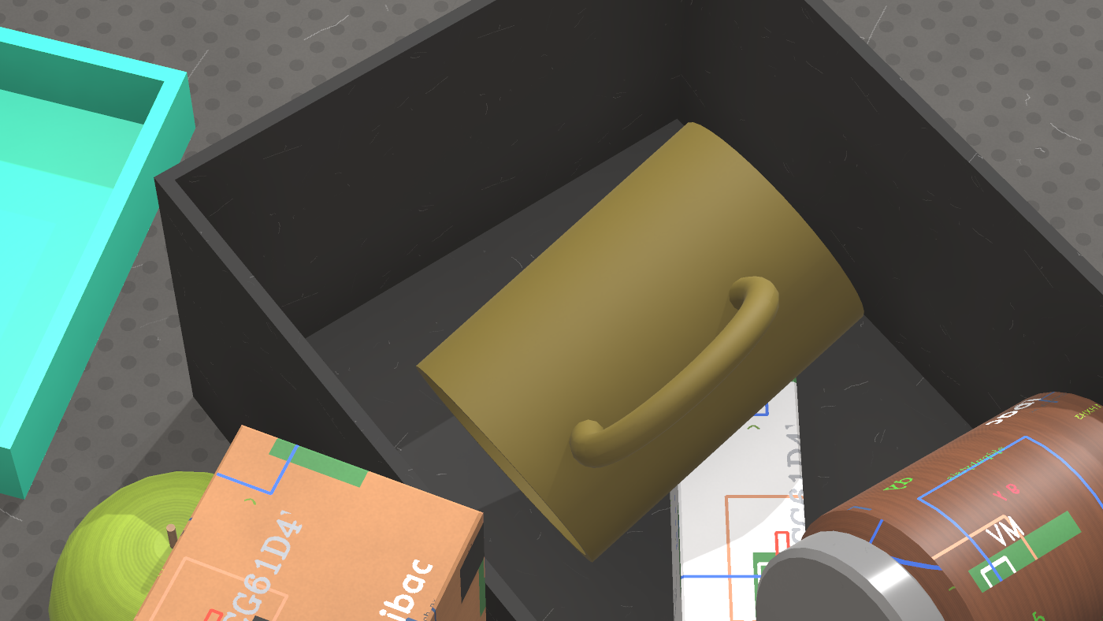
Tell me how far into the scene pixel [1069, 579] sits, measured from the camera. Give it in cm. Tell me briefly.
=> The image puts pixel [1069, 579] at a depth of 79.5 centimetres.
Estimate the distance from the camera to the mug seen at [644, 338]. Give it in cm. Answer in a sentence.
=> From the viewpoint of this photo, the mug seen at [644, 338] is 83.8 centimetres away.
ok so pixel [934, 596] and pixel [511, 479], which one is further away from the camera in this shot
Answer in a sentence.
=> Between pixel [934, 596] and pixel [511, 479], the more distant from the lens is pixel [511, 479].
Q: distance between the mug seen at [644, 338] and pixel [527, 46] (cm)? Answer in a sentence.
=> The vector from the mug seen at [644, 338] to pixel [527, 46] has a length of 12.4 centimetres.
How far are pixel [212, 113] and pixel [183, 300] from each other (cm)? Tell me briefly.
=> Straight-line distance, pixel [212, 113] to pixel [183, 300]: 13.6 centimetres.
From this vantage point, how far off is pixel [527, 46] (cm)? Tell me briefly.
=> The camera is separated from pixel [527, 46] by 91.6 centimetres.
